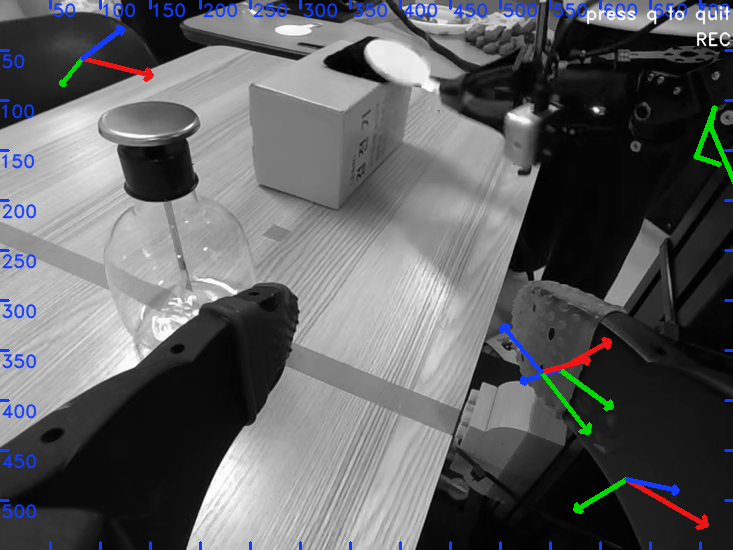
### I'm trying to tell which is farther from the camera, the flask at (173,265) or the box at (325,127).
the box

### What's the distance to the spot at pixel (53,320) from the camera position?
approx. 12.9 inches

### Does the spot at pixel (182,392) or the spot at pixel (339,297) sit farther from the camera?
the spot at pixel (339,297)

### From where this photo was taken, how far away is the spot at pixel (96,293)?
approx. 13.7 inches

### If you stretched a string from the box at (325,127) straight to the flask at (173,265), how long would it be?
approx. 7.9 inches

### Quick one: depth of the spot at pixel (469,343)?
approx. 13.3 inches

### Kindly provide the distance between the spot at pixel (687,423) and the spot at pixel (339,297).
approx. 11.8 inches

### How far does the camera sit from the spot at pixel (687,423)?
approx. 3.0 inches

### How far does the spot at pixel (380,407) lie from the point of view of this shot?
approx. 11.6 inches

